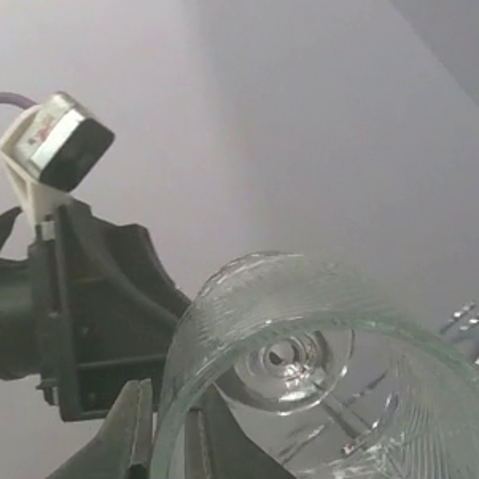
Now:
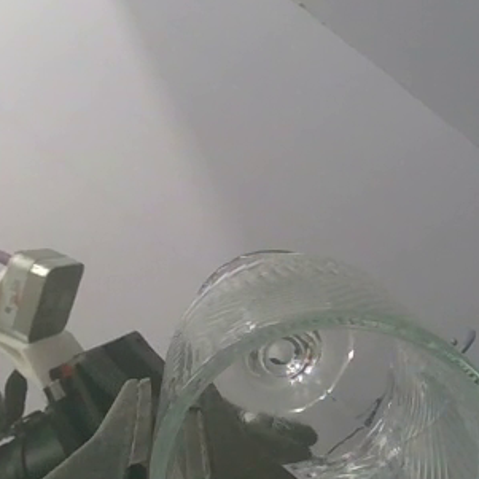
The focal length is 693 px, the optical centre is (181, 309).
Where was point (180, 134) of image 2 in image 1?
[203, 62]
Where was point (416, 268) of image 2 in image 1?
[414, 235]
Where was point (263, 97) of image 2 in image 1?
[292, 38]
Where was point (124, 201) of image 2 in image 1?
[137, 122]
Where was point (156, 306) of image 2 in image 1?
[155, 234]
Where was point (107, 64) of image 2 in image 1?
out of view
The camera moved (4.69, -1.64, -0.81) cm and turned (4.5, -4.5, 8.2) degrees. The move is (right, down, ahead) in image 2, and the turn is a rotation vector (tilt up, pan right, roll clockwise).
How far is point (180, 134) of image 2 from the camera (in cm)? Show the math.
In image 1: (203, 62)
Lens distortion: small
Without the rotation = (203, 62) rotated by (-4.5, 4.5, -8.2) degrees = (225, 116)
Disparity in x = 225 - 180 = 45 px
Pixels from centre = 225 - 181 = 44 px
Depth = (focal length * move right - pixels from centre * move ahead) / disparity = (693 * 4.69 - 44 * (-0.81)) / 45 = (3250.17 - (-35.64)) / 45 = 3285.81 / 45 = 73.0 cm
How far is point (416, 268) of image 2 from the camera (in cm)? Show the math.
In image 1: (414, 235)
Lens distortion: small
Without the rotation = (414, 235) rotated by (-4.5, 4.5, -8.2) degrees = (465, 251)
Disparity in x = 465 - 416 = 49 px
Pixels from centre = 465 - 181 = 284 px
Depth = (focal length * move right - pixels from centre * move ahead) / disparity = (693 * 4.69 - 284 * (-0.81)) / 49 = (3250.17 - (-230.04)) / 49 = 3480.21 / 49 = 71.0 cm
